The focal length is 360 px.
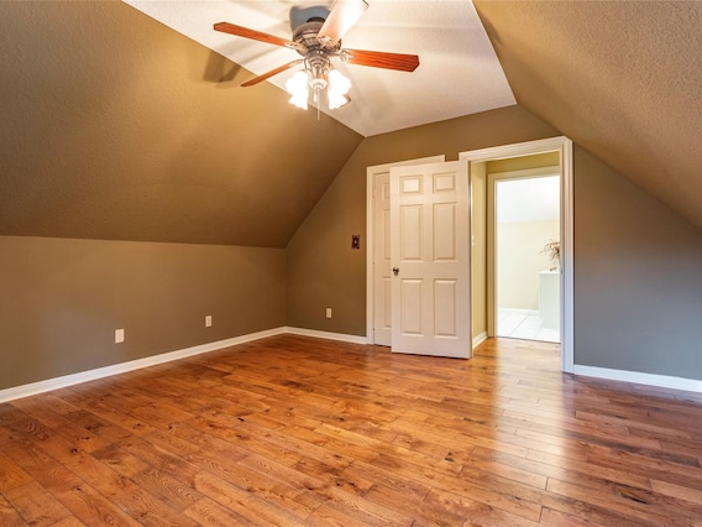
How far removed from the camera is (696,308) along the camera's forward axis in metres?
2.99

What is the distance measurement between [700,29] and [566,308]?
272 centimetres

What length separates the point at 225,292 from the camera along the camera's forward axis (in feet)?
14.5

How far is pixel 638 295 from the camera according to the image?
317 centimetres

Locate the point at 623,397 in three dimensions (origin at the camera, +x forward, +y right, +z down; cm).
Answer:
(284, 209, 103)

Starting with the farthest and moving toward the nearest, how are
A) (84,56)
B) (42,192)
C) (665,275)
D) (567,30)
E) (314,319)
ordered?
(314,319) > (665,275) > (42,192) > (84,56) > (567,30)

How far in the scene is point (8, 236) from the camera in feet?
8.91

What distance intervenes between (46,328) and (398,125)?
13.0 ft

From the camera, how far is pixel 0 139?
86.2 inches

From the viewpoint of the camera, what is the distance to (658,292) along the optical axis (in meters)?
3.11

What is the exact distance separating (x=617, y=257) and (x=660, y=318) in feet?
1.91

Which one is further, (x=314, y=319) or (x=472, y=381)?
(x=314, y=319)

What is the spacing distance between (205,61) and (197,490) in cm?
271

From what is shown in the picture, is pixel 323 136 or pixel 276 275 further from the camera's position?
pixel 276 275

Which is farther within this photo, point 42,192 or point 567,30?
point 42,192

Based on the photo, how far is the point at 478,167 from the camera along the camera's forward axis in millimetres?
4653

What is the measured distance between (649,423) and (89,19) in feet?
13.7

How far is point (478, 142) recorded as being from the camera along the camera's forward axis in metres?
3.87

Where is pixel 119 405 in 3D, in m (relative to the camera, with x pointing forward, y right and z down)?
(2.60, -1.70, 1.04)

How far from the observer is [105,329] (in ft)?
10.8

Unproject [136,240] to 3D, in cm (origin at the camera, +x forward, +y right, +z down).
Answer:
(353, -213, -23)

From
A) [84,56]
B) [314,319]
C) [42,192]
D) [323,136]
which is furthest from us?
[314,319]

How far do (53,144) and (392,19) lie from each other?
2384 millimetres
